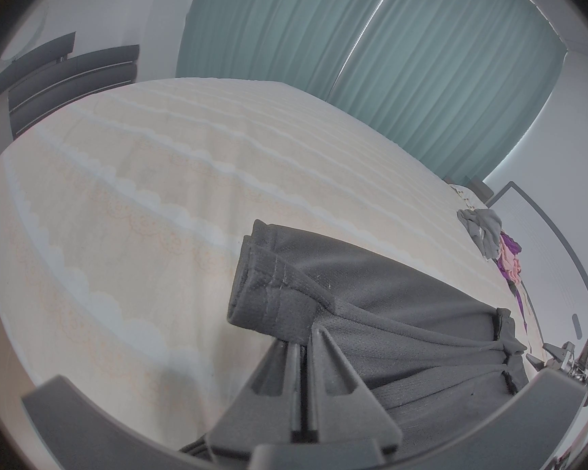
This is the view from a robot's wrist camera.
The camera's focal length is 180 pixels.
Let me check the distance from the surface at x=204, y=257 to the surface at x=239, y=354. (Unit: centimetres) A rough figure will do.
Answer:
6 cm
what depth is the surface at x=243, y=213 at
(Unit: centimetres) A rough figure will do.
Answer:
14 cm
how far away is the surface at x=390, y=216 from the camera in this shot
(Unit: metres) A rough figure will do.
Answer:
0.23 m
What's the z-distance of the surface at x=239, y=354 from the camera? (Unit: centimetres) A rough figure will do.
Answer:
8 cm
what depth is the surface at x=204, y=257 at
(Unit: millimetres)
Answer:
107 mm
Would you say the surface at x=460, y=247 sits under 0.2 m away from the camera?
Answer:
No
